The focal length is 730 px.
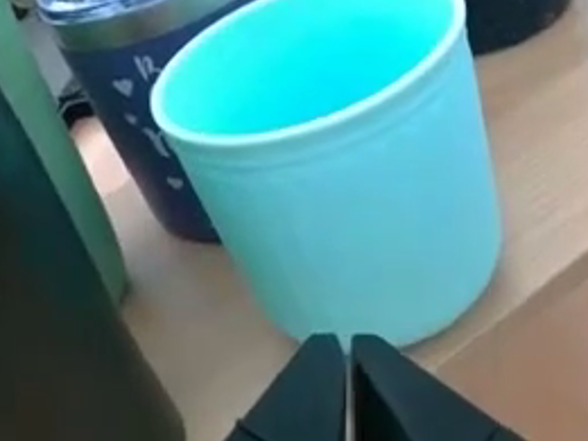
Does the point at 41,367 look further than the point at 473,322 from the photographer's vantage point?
No

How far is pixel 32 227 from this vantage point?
0.161m

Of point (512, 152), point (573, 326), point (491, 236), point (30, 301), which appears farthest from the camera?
point (573, 326)

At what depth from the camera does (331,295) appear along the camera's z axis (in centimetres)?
20.6

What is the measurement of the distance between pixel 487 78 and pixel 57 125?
0.185 metres

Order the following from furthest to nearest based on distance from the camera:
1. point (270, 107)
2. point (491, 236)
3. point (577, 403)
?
point (577, 403) > point (270, 107) > point (491, 236)

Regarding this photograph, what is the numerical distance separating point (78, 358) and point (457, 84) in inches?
4.51

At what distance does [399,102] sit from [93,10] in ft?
0.410

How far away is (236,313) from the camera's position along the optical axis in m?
0.262

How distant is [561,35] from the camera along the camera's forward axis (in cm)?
33.4

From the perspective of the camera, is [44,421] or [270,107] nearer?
[44,421]

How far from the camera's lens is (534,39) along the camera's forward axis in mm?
339

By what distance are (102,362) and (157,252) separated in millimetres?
122

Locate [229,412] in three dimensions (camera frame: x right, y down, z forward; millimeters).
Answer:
(-20, 60, 227)

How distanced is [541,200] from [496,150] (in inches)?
1.44

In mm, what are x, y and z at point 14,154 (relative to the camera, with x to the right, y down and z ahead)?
(-60, -14, 157)

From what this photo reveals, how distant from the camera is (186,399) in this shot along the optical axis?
23.8 cm

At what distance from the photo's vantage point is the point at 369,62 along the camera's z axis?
0.228m

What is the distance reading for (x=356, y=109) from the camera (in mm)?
163

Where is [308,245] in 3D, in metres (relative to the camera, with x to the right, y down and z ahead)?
(0.004, 0.007, 0.193)

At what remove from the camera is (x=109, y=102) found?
10.35 inches

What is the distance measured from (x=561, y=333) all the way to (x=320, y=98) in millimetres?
225
